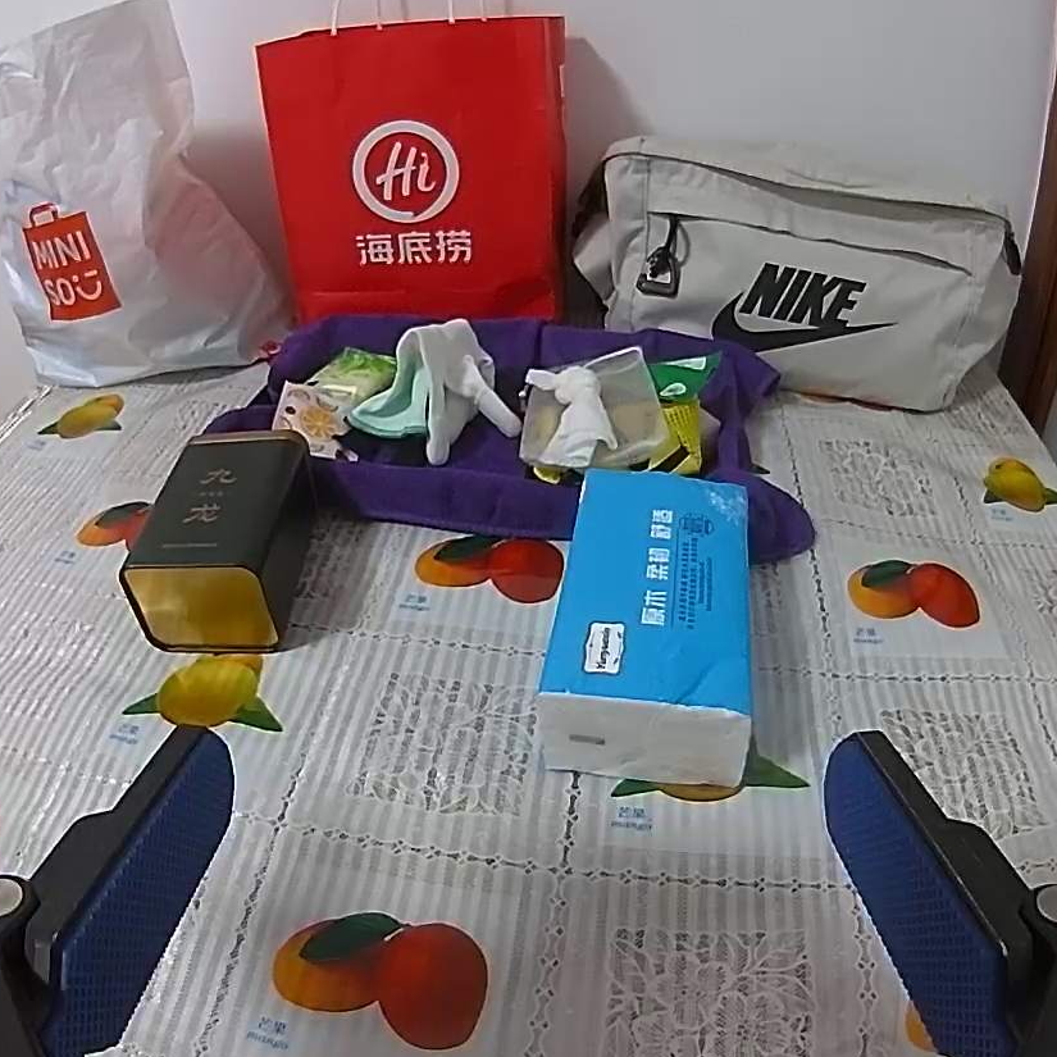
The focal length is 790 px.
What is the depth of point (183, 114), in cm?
52.7
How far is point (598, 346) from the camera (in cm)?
58.7
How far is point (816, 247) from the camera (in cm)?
54.6
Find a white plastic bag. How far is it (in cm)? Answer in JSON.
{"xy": [132, 274], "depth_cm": 54.4}
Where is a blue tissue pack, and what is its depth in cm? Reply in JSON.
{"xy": [645, 668], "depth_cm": 31.2}
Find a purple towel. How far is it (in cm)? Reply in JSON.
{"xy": [482, 488], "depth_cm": 45.2}
